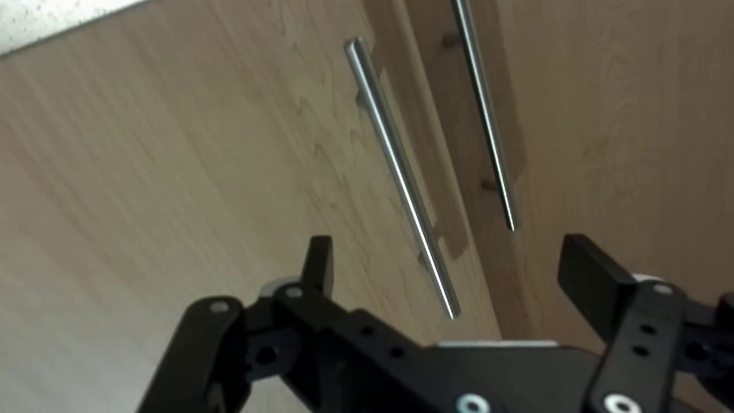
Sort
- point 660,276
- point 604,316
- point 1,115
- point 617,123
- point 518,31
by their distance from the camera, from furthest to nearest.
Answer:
point 660,276
point 617,123
point 518,31
point 1,115
point 604,316

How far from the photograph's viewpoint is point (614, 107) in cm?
38.7

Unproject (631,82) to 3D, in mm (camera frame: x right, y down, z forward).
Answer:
(238, -113, 382)

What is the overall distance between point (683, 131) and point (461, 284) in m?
0.303

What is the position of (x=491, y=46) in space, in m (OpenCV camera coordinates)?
(0.089, -0.117, 0.308)

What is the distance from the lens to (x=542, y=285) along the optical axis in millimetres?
455

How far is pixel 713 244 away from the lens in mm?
564

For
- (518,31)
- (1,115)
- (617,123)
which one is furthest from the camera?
(617,123)

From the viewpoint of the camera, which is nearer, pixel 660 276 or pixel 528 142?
pixel 528 142

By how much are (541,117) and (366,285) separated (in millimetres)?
205

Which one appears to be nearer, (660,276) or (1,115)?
(1,115)

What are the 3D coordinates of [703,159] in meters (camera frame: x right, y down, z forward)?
(0.380, -0.054, 0.478)

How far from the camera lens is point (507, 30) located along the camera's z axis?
0.308 metres

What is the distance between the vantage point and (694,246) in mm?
552

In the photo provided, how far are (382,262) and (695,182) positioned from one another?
16.40 inches

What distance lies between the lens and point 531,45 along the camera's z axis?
322 millimetres

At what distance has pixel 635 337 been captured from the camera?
9.0 cm

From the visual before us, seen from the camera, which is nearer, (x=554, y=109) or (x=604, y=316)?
(x=604, y=316)

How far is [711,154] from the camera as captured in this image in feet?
1.570

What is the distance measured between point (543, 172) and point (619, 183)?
11.0cm

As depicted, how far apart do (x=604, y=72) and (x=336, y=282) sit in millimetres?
289

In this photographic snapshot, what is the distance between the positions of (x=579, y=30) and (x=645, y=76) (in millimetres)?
104

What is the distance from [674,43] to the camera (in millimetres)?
384
